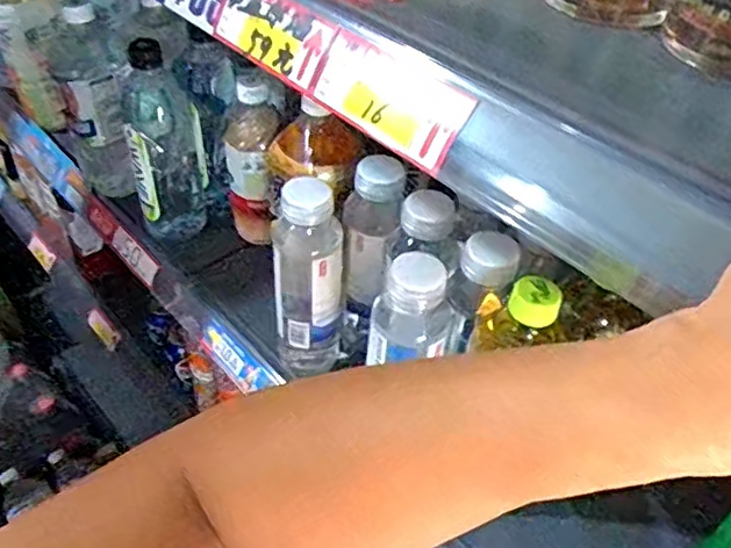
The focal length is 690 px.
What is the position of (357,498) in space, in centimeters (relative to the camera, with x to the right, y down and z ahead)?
(-0.3, 8.6, 26.4)

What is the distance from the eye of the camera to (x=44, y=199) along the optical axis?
1221 millimetres

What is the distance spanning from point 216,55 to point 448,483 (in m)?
0.577

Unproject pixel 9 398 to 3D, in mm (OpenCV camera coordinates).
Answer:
(-698, 245, 1326)

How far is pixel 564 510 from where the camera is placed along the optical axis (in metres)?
0.564

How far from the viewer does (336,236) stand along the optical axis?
557 millimetres

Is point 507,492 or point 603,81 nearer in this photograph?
point 507,492

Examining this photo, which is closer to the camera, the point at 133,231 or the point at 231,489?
the point at 231,489

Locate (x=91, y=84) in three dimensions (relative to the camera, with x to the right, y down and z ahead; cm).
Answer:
(-28.8, -19.9, 71.2)

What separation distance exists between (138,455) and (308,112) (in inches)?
15.51

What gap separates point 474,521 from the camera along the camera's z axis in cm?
26.2

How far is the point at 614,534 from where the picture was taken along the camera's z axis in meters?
0.545

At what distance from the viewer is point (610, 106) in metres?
0.372

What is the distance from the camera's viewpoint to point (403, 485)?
26.1 centimetres

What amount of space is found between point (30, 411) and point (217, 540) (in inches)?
47.12

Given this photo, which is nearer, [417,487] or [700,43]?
[417,487]

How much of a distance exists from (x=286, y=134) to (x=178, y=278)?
24.5 centimetres

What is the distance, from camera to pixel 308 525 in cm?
26.6

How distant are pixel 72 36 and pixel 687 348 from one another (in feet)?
2.492

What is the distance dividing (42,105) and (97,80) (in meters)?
0.243

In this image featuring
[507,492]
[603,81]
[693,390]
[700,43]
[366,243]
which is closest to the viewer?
[693,390]

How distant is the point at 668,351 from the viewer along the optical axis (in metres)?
0.218

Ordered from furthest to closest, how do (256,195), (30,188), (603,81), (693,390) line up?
1. (30,188)
2. (256,195)
3. (603,81)
4. (693,390)
